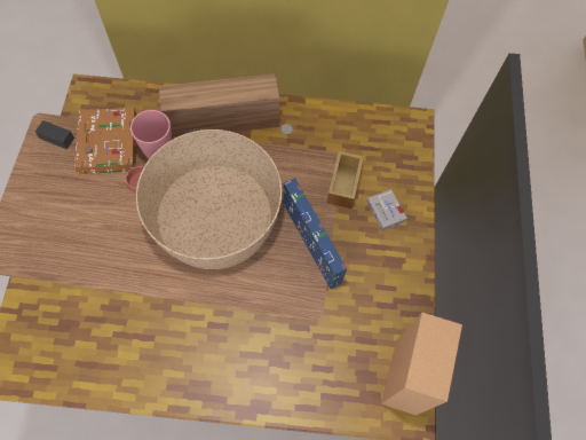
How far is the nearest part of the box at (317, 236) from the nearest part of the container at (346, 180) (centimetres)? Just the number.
5.2
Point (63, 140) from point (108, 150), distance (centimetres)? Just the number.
9.1
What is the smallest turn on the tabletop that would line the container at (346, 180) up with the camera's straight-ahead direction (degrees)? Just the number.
10
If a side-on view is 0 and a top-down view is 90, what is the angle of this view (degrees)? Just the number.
66
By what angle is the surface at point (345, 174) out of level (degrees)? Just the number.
0
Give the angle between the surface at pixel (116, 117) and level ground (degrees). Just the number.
0
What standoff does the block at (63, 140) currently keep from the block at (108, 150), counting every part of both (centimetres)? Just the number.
1.3
